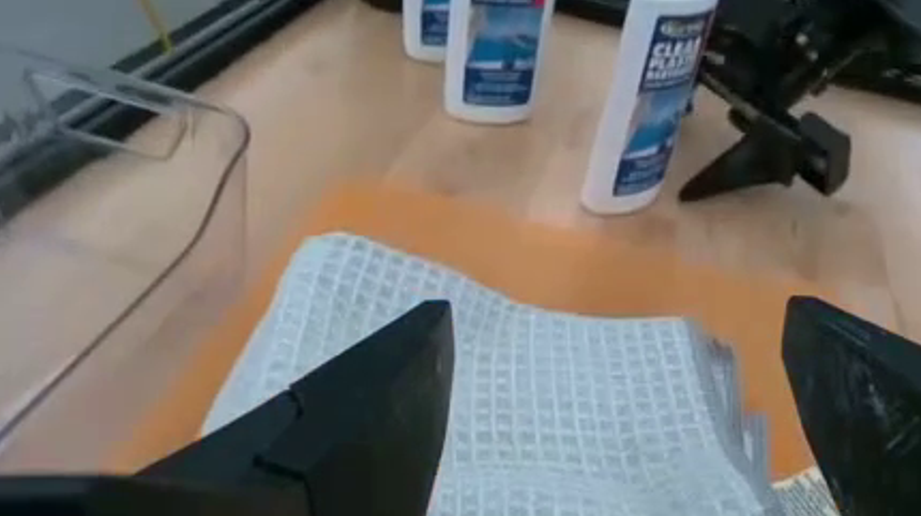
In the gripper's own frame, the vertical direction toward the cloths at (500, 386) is down.
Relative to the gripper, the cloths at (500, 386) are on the left.
